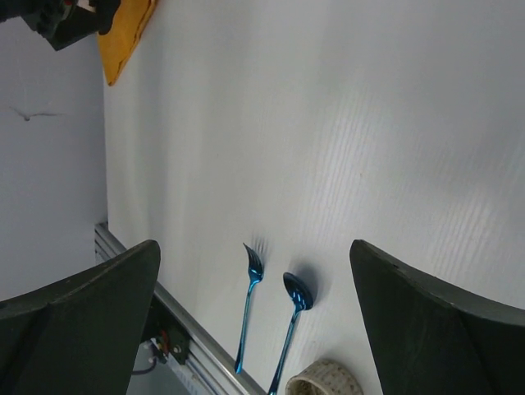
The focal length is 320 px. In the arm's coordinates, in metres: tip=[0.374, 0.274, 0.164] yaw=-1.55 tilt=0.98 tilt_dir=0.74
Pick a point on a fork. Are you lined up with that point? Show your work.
Fork: pixel (255, 267)
Where the gripper would land, going straight down: (385, 200)
Offset right in the picture ≈ -0.146 m
Offset up in the picture ≈ -0.101 m
Picture right, in the arm's axes = (cos(yaw), sin(yaw)) = (cos(-1.55), sin(-1.55)) = (0.021, -1.000)
Picture up, in the arm's axes = (-sin(yaw), cos(yaw)) = (1.000, 0.021)
Move = offset right × picture right + offset up × picture up = -0.146 × (0.021, -1.000) + (-0.101) × (1.000, 0.021) = (-0.104, 0.144) m
Goal = tip + move = (0.374, 0.274) + (-0.104, 0.144) = (0.270, 0.418) m
Distance to move = √((-0.104)² + 0.144²) = 0.178 m
Lined up (within 0.02 m)? 0.178 ≥ 0.02, so no
